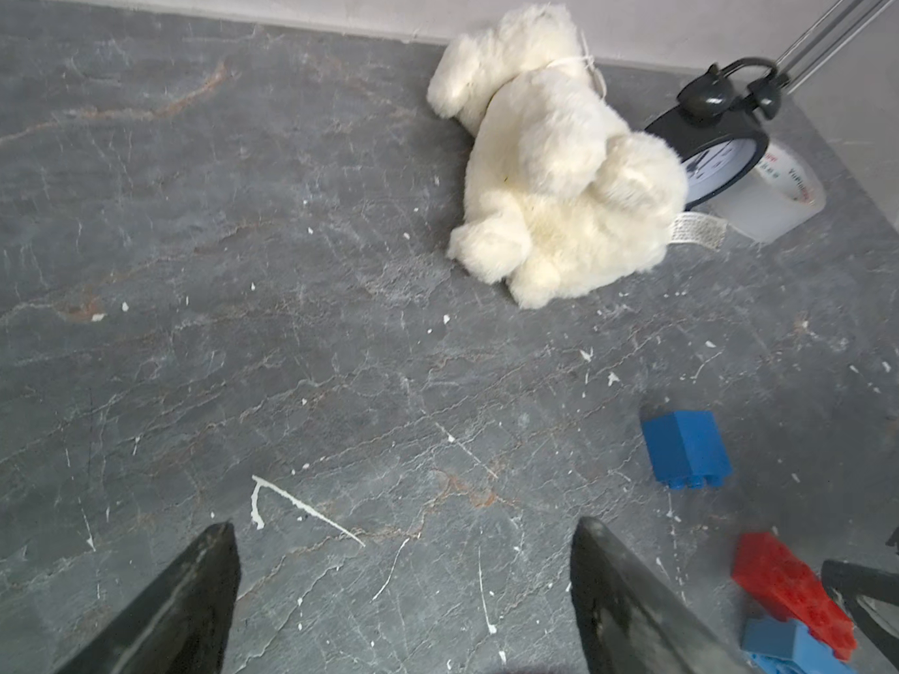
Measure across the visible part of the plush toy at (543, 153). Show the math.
Real span ≈ 20.9 cm
Edges: (494, 27), (595, 288)
Span in the image = √((595 − 494)² + (288 − 27)²) = 280 px
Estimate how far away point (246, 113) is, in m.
0.35
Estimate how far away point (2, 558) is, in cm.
20.0
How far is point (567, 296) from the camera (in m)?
0.33
